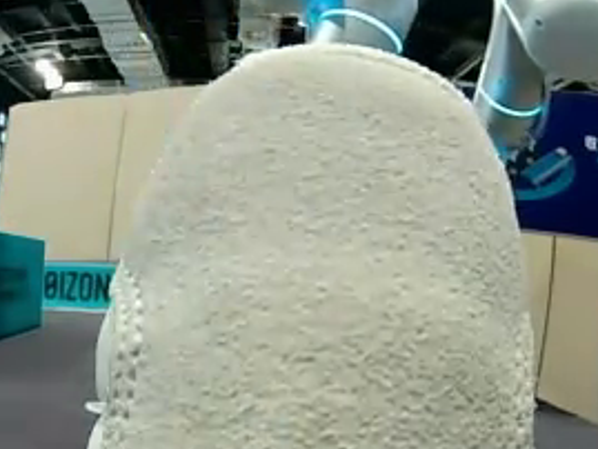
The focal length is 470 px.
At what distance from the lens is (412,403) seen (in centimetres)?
5.8

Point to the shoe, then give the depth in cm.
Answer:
(310, 387), 5.8 cm

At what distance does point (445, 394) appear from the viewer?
0.06 meters

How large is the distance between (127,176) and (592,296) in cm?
264.4

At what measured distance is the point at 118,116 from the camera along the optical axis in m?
2.48

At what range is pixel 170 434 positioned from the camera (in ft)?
0.18

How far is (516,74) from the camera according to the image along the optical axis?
0.44 meters

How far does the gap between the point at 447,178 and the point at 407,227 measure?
12mm

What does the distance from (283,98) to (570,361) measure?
274.0cm

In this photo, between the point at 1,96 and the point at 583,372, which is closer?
the point at 583,372

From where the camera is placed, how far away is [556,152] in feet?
5.86

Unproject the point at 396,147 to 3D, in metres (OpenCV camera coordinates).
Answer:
(0.015, -0.013, 0.074)

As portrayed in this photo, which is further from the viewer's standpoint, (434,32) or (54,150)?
(434,32)

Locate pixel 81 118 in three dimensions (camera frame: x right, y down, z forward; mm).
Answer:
(-1213, -672, 2471)

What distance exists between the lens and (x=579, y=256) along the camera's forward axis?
2.30 m

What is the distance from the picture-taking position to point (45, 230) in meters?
2.38

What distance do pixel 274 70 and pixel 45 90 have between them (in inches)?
338.91

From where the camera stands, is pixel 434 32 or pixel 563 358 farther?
pixel 434 32
